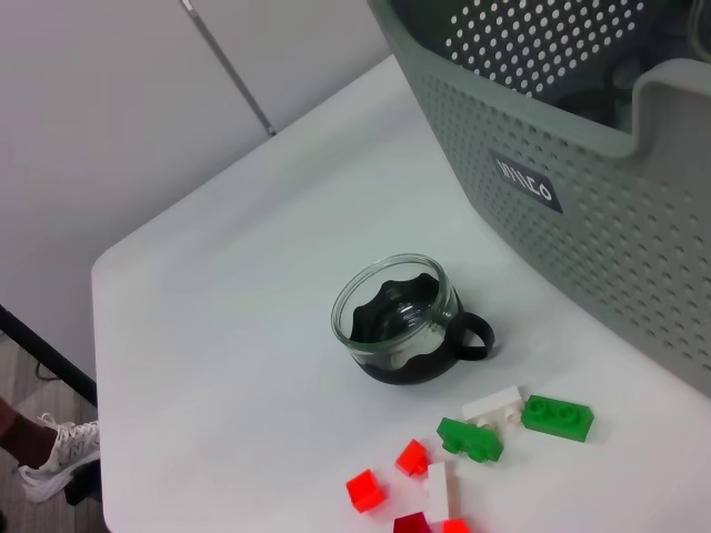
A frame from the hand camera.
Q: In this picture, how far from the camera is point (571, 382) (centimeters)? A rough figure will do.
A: approx. 36 cm
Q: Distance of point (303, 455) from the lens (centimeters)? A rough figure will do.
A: approx. 41 cm
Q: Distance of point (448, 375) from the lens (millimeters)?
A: approx. 399 mm
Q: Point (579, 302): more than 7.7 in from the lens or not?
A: yes
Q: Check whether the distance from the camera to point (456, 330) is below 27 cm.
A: no
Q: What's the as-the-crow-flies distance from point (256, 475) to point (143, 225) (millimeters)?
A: approx. 421 mm
